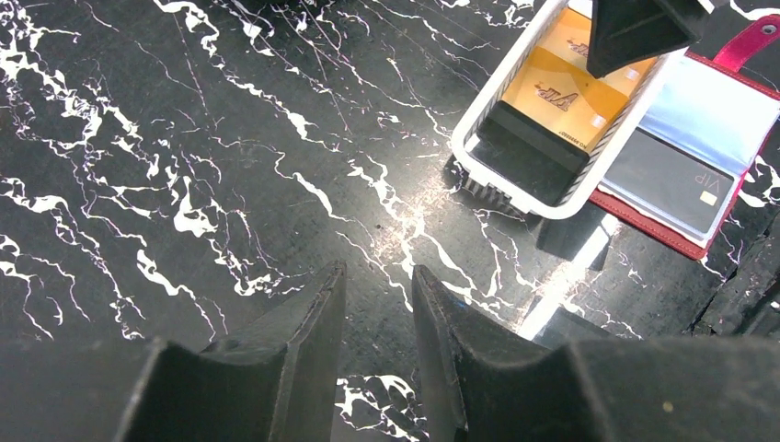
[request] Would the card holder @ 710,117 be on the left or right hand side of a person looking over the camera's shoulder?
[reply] Right.
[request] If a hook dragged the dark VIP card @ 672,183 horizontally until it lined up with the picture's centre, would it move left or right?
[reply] Left.
